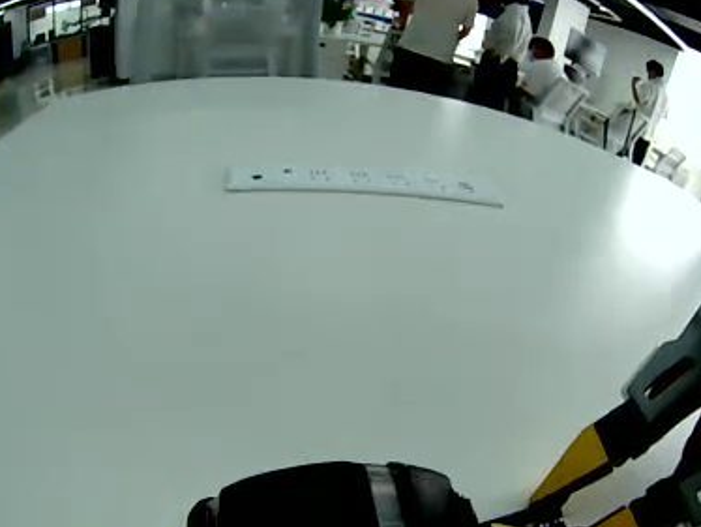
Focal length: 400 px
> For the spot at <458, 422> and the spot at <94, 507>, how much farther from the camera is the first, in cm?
6.7 centimeters.
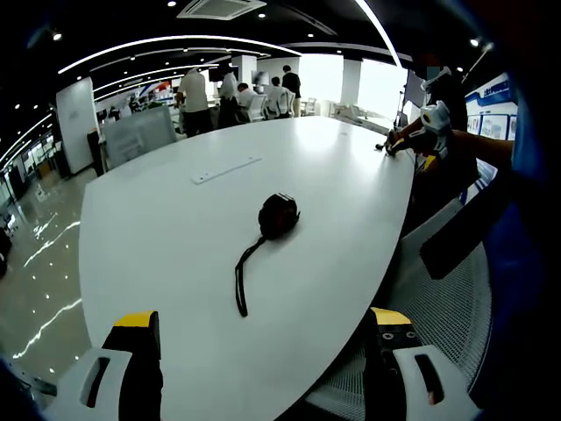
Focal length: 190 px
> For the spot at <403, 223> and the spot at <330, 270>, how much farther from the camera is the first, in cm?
12.7 centimeters.
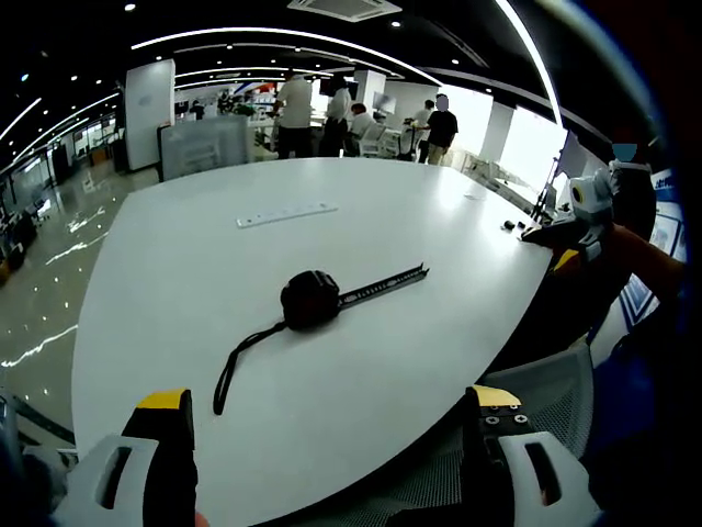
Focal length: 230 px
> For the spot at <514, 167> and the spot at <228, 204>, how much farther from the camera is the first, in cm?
266.6 centimeters.
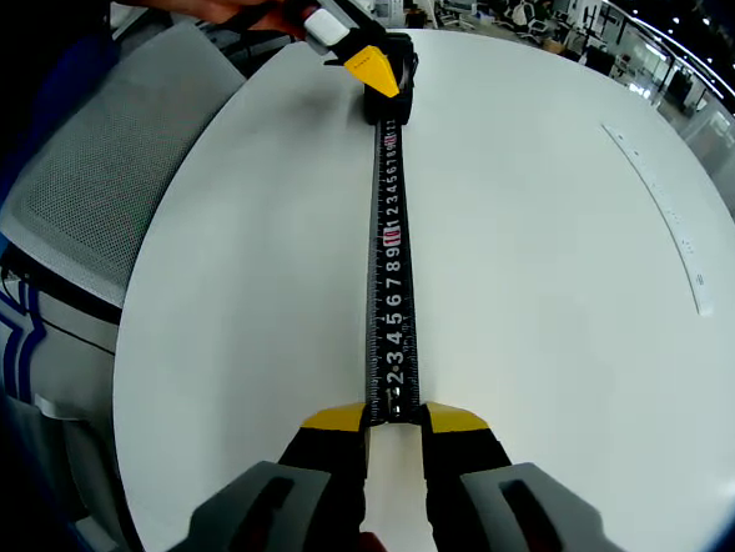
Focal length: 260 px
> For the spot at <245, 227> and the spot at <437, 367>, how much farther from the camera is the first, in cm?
5.4 centimeters.
